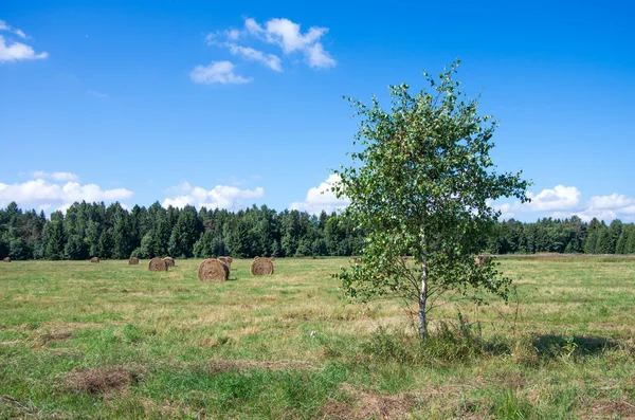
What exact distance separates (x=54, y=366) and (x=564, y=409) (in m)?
8.84

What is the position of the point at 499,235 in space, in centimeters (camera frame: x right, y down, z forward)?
(416, 58, 1081)

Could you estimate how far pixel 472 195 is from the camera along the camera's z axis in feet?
33.1

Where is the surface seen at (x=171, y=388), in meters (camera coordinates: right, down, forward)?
(-2.32, 2.86, 7.54)

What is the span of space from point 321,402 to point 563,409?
3449 mm

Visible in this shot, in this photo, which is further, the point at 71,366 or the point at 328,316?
the point at 328,316

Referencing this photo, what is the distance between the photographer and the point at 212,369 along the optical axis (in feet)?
28.0

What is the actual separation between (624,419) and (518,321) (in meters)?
9.66

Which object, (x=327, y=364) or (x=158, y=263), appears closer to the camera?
(x=327, y=364)

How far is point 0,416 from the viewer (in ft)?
21.2

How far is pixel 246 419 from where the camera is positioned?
6.51m

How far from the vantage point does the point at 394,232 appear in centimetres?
1021

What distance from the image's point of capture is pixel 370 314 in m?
16.8

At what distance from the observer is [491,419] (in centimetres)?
645

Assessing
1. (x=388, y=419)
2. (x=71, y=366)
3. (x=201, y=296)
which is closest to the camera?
(x=388, y=419)

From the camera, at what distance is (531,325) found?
1470cm

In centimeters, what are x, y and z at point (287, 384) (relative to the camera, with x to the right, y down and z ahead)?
(-48, 277, 748)

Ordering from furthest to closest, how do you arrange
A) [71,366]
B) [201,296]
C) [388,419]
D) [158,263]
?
[158,263], [201,296], [71,366], [388,419]

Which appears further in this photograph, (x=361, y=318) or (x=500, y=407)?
(x=361, y=318)

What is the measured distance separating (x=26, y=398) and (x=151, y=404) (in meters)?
2.00

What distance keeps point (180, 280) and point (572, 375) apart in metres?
28.2

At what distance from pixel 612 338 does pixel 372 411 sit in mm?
9420

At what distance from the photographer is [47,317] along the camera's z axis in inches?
622
